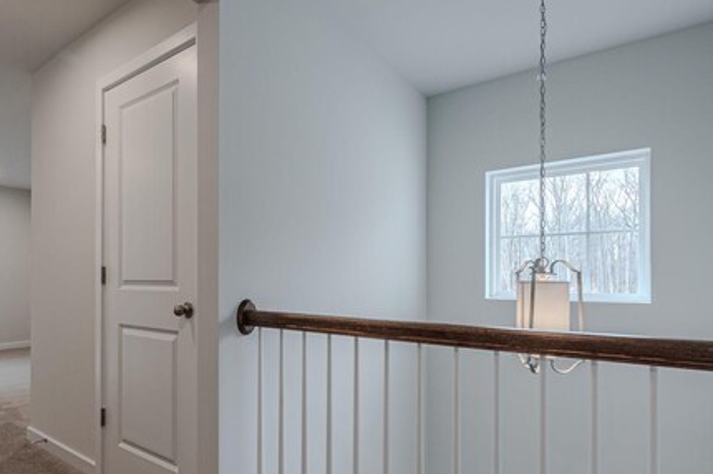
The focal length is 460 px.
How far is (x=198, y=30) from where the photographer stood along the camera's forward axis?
5.80 feet

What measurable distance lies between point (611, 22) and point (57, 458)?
157 inches

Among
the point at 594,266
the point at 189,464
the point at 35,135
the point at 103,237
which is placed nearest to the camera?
the point at 189,464

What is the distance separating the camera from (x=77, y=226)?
7.89 feet

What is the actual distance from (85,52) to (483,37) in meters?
2.28

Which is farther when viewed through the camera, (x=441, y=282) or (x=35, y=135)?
(x=441, y=282)

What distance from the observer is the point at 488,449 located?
133 inches

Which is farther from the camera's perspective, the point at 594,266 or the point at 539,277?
the point at 594,266

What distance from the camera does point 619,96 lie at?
3.19 meters

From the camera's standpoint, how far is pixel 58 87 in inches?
104

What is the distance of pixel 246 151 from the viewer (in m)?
1.82

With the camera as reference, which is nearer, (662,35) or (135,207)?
(135,207)

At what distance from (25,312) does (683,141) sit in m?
7.65

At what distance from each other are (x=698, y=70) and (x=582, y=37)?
2.09ft

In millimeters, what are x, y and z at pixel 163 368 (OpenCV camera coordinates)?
(-877, 596, 1935)

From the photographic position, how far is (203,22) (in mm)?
1748

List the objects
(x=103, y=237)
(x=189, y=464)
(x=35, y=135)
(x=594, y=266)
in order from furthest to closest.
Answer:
(x=594, y=266) → (x=35, y=135) → (x=103, y=237) → (x=189, y=464)

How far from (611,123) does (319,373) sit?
2398 mm

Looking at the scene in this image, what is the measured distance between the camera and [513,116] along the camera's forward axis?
350 cm

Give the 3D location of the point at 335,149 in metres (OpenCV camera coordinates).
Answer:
(-0.13, -0.45, 2.50)

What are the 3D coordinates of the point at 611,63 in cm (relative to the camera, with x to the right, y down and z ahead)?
(152, -104, 321)

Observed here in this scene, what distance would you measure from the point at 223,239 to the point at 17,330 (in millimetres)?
6494

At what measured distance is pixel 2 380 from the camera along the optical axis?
413cm
